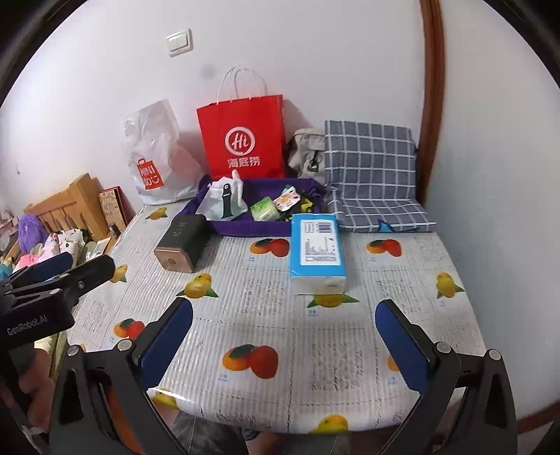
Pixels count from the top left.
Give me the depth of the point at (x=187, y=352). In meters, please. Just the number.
0.286
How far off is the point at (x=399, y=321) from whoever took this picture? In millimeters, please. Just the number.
84
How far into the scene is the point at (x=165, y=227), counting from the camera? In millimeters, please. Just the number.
535
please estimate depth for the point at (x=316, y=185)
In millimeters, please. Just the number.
570
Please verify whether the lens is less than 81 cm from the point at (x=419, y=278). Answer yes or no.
Yes.
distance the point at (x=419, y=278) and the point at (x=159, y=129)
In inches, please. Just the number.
28.1
